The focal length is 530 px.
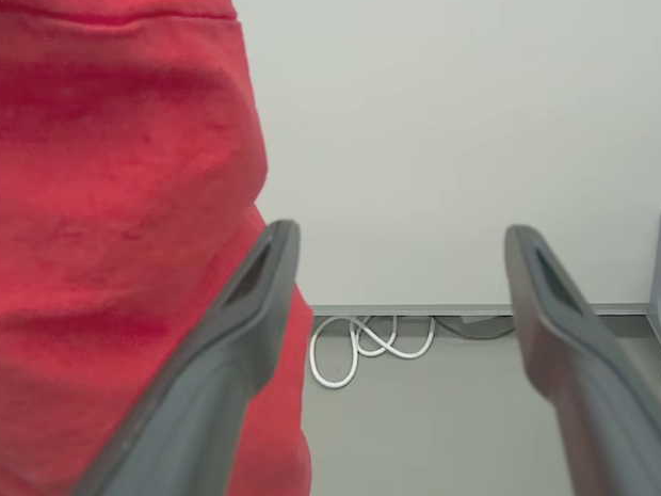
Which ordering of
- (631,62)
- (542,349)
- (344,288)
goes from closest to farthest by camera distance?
(542,349) → (631,62) → (344,288)

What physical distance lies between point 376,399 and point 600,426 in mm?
698

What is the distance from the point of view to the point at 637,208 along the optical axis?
1.997ft

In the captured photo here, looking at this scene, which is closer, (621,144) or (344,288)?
(621,144)

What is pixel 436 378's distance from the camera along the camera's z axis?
74.8 centimetres

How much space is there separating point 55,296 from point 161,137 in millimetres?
43

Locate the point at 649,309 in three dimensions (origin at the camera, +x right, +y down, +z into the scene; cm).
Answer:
(44.1, 8.8, 67.4)

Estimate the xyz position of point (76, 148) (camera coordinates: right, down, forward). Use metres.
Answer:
(-0.058, -0.023, 0.128)

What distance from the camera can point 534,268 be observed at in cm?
8.8

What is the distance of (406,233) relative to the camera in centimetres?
70.6

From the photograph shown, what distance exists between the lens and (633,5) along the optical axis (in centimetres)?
49.3

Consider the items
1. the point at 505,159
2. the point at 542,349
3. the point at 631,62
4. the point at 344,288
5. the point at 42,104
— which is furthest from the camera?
the point at 344,288

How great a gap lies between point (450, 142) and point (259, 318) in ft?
1.904

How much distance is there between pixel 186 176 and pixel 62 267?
0.034 meters

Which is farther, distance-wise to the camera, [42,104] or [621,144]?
[621,144]

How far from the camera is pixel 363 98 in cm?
62.1

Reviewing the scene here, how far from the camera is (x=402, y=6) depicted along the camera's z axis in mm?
554

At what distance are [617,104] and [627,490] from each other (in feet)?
1.986

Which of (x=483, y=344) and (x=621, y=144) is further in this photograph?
(x=483, y=344)

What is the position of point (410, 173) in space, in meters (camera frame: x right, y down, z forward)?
(0.103, -0.096, 0.659)

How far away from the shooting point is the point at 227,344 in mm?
79

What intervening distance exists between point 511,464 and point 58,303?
0.606 meters

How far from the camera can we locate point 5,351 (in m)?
0.126
